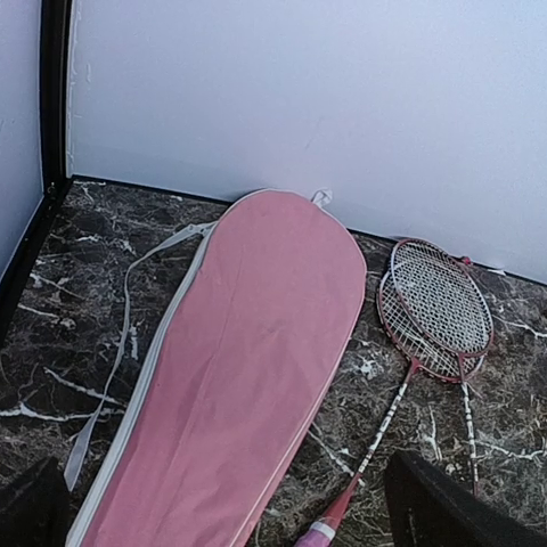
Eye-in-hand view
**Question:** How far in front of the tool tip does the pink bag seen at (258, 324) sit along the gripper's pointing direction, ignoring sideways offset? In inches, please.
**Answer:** 11.9in

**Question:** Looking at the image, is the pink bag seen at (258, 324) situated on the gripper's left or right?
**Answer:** right

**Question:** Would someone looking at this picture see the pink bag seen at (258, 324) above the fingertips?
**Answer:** yes

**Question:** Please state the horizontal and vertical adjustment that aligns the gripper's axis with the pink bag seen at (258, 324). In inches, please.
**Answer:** right by 1.5in; down by 5.3in

